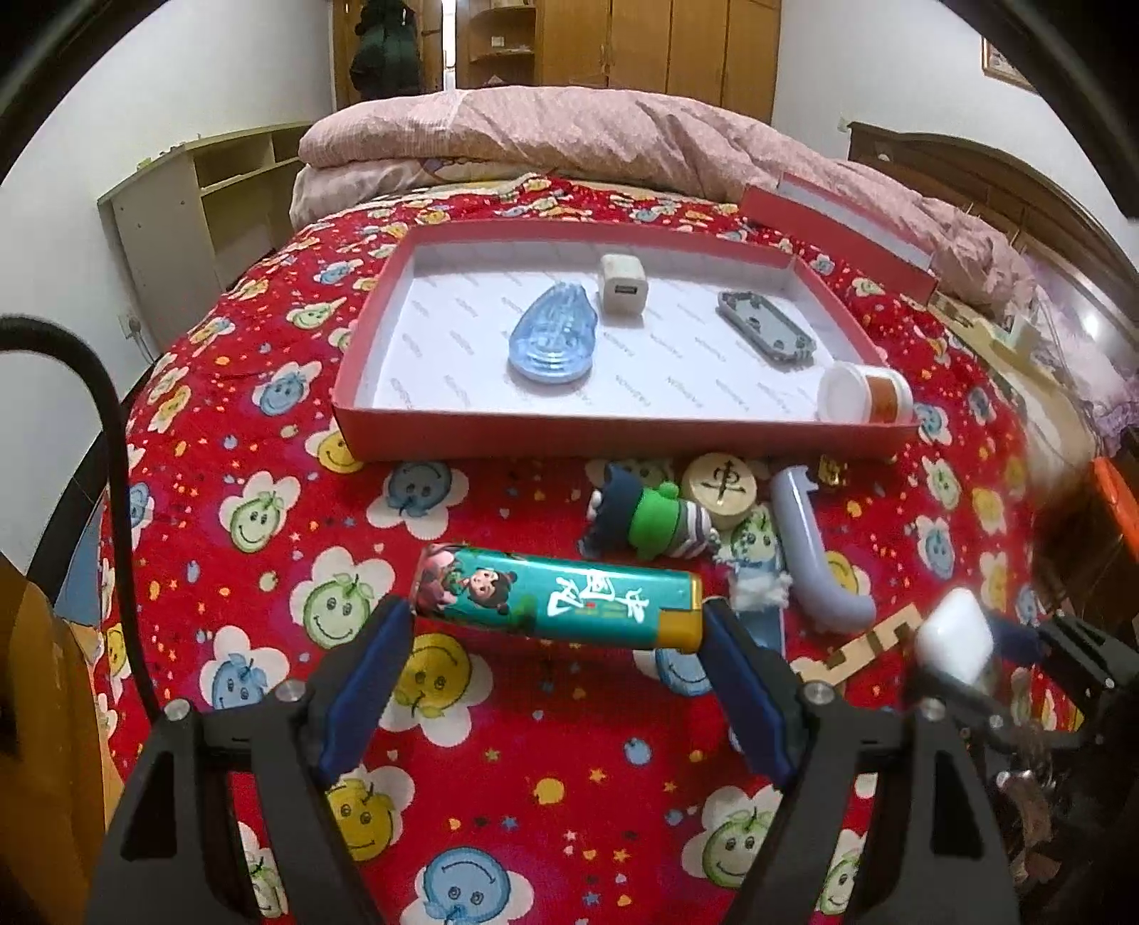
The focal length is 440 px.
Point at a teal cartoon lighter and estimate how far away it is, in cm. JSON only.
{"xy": [532, 595], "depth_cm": 11.1}
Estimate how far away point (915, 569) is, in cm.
15.6
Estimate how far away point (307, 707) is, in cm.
6.6
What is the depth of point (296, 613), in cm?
13.4
